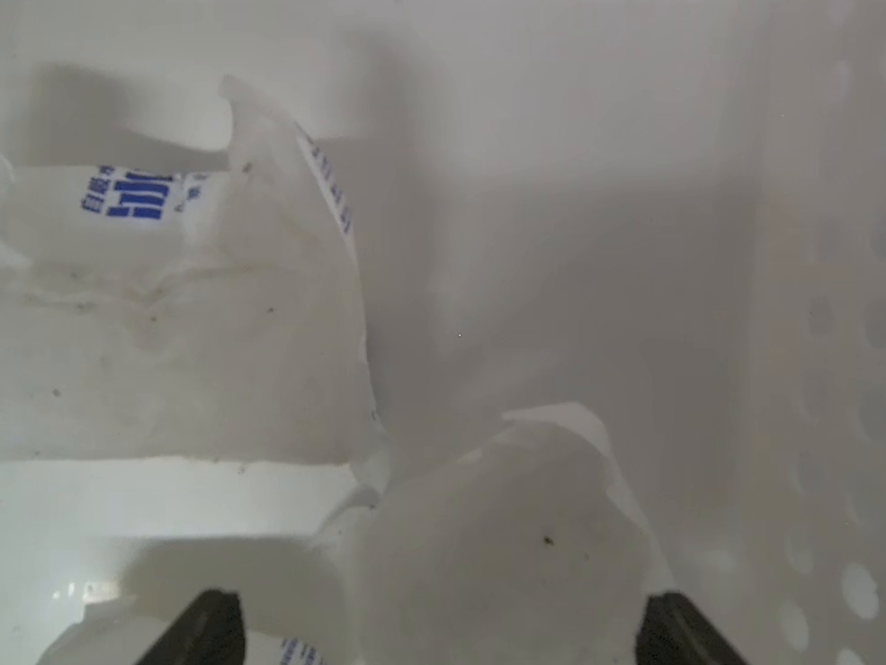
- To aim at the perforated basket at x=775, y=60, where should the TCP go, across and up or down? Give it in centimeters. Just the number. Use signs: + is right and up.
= +7.8, +6.8
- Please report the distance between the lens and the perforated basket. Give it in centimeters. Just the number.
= 13.8
